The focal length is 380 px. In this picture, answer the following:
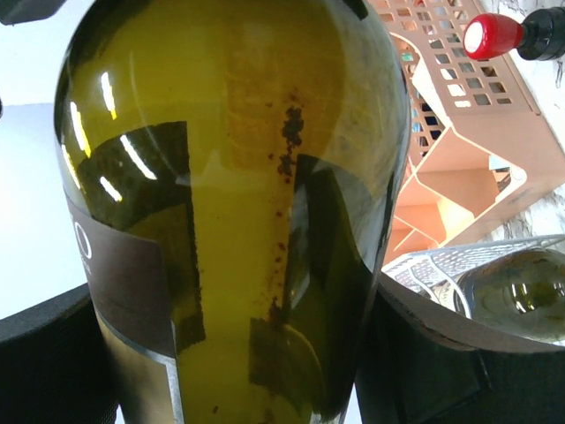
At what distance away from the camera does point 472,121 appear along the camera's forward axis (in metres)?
0.349

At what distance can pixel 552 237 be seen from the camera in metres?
0.347

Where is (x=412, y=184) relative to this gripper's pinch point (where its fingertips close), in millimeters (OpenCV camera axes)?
(162, -52, 293)

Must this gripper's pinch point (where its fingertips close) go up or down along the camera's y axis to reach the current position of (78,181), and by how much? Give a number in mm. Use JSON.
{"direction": "up", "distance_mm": 26}

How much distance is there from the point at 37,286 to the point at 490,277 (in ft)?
2.051

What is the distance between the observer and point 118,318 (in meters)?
0.073

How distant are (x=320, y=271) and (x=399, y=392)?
0.146 feet

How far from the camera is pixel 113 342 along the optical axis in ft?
0.260

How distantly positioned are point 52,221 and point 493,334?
70.5cm

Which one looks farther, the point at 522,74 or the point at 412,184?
the point at 412,184

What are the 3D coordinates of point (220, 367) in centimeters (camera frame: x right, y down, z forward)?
(-1.2, 3.0, 7.2)

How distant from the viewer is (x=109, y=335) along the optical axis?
0.260 feet

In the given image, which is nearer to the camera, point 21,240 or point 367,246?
point 367,246

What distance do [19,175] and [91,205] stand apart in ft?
2.447

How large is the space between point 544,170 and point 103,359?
361 millimetres

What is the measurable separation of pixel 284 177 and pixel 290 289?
0.069ft

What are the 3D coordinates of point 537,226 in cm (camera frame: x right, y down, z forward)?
(24.3, 1.4, 37.7)

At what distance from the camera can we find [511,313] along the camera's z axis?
0.315 m

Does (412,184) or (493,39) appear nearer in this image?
(493,39)

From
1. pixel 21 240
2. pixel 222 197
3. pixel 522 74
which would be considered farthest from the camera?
pixel 21 240

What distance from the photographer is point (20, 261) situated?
0.598 m

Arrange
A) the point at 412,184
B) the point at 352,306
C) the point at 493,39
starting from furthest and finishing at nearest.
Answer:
the point at 412,184, the point at 493,39, the point at 352,306

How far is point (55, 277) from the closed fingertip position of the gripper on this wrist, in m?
0.575

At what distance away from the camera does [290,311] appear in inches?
2.80

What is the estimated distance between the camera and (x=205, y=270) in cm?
6.5

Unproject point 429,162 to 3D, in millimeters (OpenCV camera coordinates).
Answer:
(150, -50, 402)

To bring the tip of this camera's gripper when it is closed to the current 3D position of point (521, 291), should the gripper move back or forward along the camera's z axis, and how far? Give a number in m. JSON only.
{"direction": "forward", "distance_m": 0.159}
